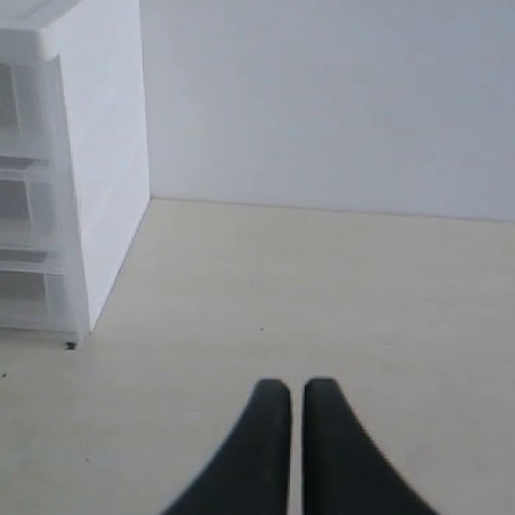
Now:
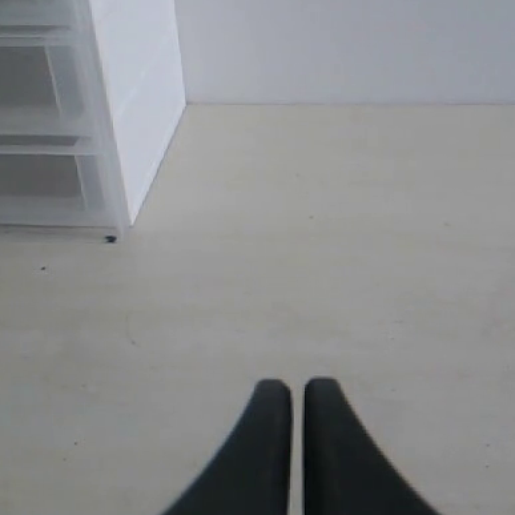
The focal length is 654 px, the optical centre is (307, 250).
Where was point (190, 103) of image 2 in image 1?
[154, 197]
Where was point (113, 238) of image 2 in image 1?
[73, 345]
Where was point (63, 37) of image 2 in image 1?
[42, 174]
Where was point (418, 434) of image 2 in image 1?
out of view
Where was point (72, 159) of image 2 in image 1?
[40, 276]
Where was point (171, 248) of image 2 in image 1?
[128, 356]
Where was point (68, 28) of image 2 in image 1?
[48, 163]
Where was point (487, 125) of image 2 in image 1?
[428, 237]
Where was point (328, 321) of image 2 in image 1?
hidden
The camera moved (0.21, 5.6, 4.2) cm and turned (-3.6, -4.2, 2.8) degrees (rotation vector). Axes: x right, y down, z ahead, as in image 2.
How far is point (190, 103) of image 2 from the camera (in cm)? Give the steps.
Same point in image 1: (154, 197)
Lens distortion: small
Corrected for the turn = (154, 197) rotated by (3.6, 4.2, -2.8) degrees = (200, 163)
Parallax in y = 163 - 103 = 60 px
Pixels from centre = 163 - 250 = -87 px
Depth = (focal length × move down - pixels from centre × move ahead) / parallax = (654 × 5.6 - (-87) × 4.2) / 60 = (3662.4 - (-365.4)) / 60 = 4027.8 / 60 = 67.1 cm
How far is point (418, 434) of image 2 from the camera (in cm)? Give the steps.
Same point in image 1: out of view, so can't triangulate
Depth by eye ≈ 33.4 cm
